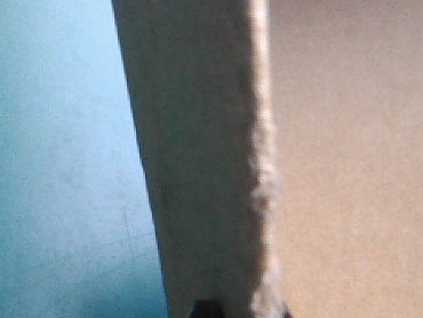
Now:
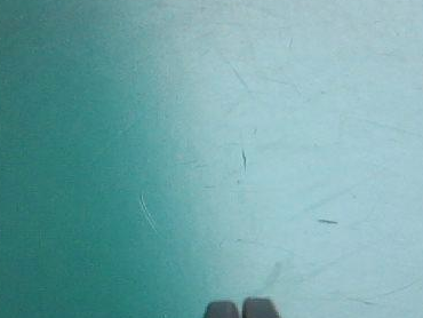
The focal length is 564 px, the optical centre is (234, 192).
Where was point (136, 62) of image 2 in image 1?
out of view
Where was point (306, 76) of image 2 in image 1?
out of view
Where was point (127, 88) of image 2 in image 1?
out of view
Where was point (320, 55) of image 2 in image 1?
out of view
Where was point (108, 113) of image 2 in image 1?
out of view
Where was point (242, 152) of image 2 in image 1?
out of view
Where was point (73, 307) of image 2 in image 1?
out of view
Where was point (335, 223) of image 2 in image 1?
out of view
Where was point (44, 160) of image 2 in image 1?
out of view
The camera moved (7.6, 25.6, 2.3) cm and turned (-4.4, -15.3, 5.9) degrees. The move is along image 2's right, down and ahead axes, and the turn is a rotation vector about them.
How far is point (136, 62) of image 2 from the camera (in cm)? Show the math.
In image 1: out of view, so can't triangulate
Estimated depth ≈ 29.2 cm
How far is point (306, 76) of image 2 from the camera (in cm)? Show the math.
In image 1: out of view, so can't triangulate
Estimated depth ≈ 29.1 cm
